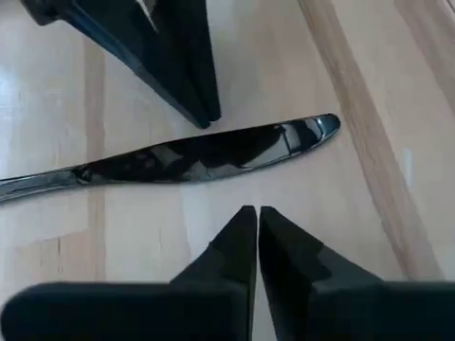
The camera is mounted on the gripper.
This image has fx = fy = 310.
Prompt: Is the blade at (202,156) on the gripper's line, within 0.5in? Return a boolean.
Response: False

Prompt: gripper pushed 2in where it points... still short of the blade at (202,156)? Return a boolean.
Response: False

